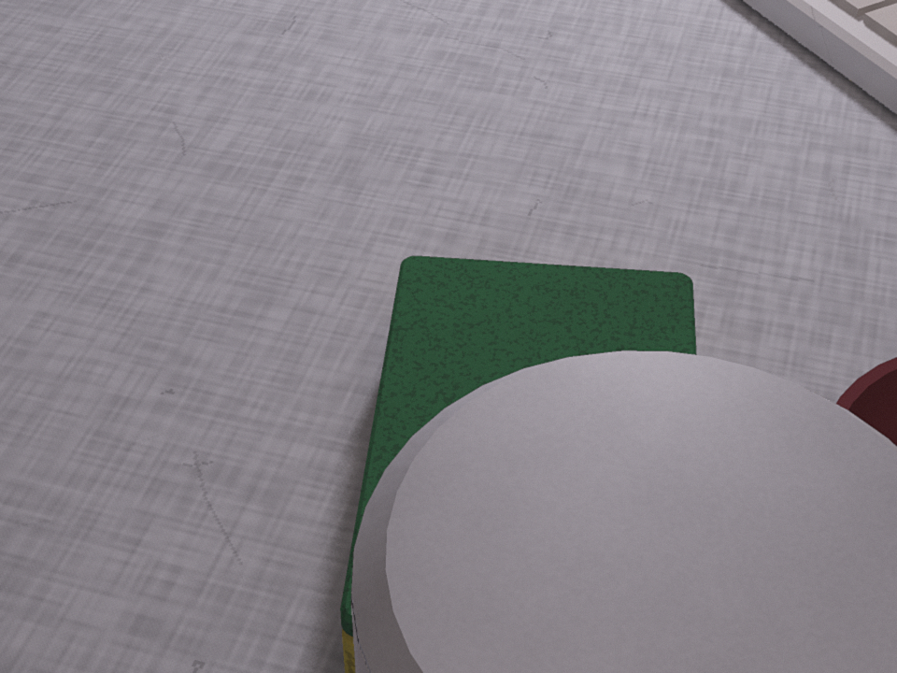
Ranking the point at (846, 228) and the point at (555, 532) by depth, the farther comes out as the point at (846, 228).
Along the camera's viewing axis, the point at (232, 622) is 29 cm out.
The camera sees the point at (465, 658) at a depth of 15 cm.
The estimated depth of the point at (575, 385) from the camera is 18 cm.
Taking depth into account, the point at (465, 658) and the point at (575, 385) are 4 cm apart.
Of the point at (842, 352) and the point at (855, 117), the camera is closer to the point at (842, 352).
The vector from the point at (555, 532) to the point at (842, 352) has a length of 20 cm.
